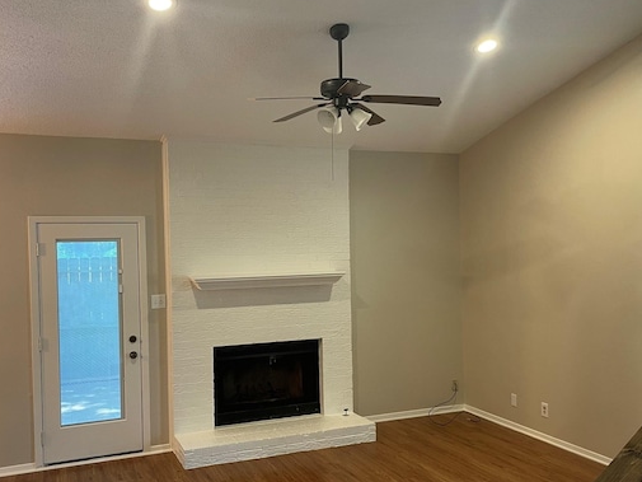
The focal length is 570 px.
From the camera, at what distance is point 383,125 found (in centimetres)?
535

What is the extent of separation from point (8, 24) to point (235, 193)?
2.41 m

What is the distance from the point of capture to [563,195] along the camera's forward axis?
5.01 m

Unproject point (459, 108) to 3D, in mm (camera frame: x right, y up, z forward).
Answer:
(1223, 1168, 5161)

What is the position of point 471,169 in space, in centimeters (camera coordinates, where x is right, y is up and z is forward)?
(159, 75, 617)

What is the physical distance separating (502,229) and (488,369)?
145 centimetres

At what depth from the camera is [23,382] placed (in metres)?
4.54

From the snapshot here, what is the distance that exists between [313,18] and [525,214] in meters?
2.97

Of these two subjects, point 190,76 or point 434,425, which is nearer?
point 190,76

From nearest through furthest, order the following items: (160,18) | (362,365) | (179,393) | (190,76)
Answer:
(160,18)
(190,76)
(179,393)
(362,365)

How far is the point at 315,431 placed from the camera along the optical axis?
5052 millimetres

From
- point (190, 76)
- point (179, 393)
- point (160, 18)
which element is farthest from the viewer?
point (179, 393)

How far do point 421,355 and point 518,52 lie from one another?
3171 mm

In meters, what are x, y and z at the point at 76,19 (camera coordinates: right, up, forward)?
(-1.38, 1.25, 3.21)

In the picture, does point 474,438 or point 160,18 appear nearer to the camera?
point 160,18

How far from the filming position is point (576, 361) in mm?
4879

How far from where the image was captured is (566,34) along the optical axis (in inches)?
164

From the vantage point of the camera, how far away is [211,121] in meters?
4.78

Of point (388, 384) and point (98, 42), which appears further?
point (388, 384)

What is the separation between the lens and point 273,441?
15.9 ft

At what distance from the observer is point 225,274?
5.14 meters

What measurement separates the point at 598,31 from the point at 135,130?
11.9 feet

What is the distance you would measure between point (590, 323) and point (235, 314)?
3.01 m
